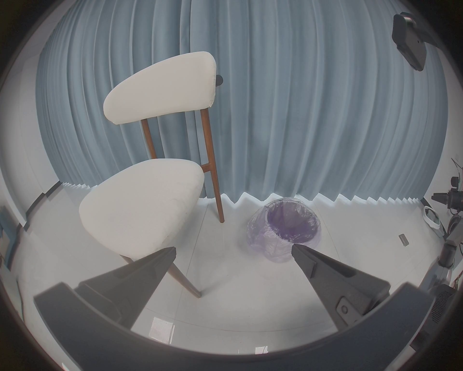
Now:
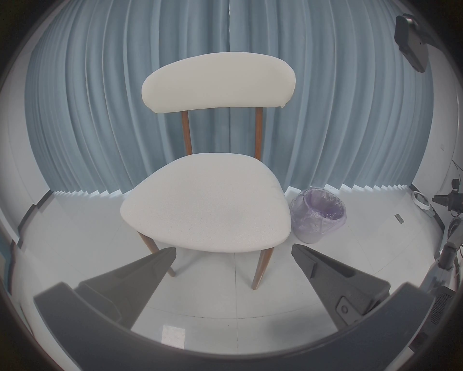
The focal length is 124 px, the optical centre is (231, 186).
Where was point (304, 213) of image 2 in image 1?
[259, 230]
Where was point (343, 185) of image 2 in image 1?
[340, 196]
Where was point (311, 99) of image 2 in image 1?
[292, 95]
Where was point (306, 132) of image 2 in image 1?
[288, 134]
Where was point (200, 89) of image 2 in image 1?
[144, 100]
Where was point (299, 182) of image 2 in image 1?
[283, 190]
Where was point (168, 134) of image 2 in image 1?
[145, 139]
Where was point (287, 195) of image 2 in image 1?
[269, 203]
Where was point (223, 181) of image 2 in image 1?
[142, 189]
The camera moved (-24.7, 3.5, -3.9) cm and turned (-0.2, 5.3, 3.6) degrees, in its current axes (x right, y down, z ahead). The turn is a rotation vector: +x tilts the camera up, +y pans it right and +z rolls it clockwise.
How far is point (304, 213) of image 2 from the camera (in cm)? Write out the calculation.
Same point in image 1: (259, 230)
Lens distortion: too large to triangulate
Depth ≈ 49.9 cm
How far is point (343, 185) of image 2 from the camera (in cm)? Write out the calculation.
Same point in image 1: (340, 196)
Lens distortion: too large to triangulate
Depth ≈ 97.7 cm
